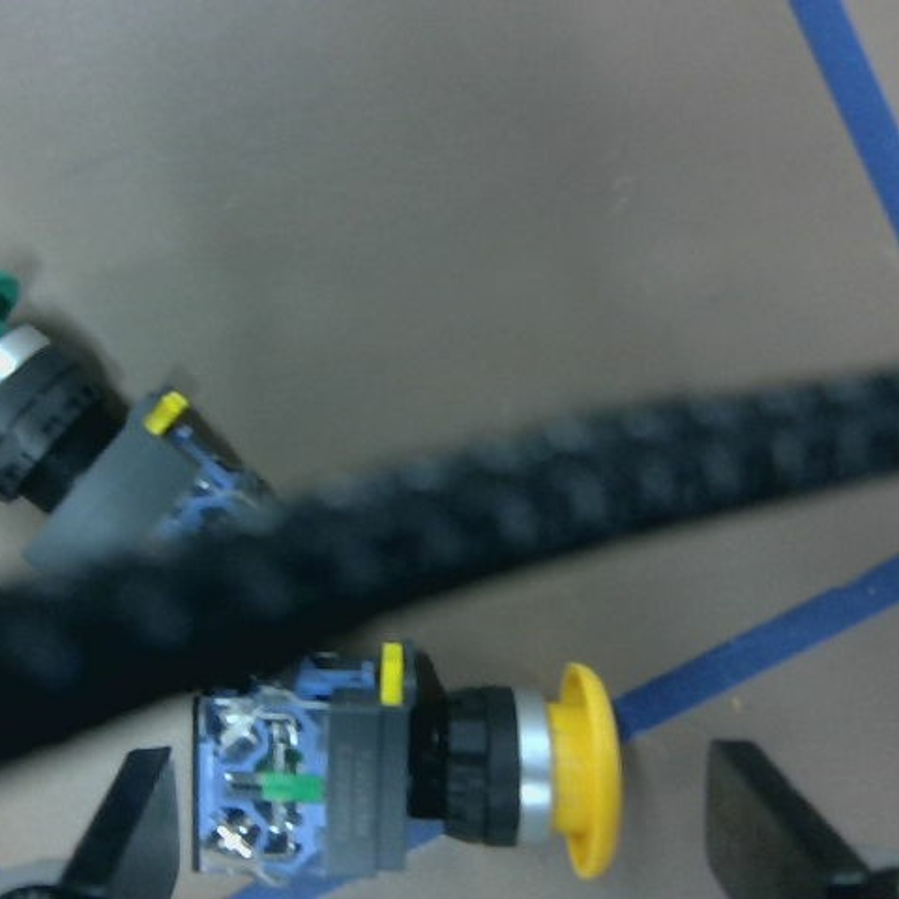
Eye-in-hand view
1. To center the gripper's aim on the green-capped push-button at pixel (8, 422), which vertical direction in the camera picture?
up
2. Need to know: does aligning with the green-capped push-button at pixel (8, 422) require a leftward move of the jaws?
yes
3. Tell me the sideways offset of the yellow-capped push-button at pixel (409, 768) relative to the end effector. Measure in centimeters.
left: 0.5 cm
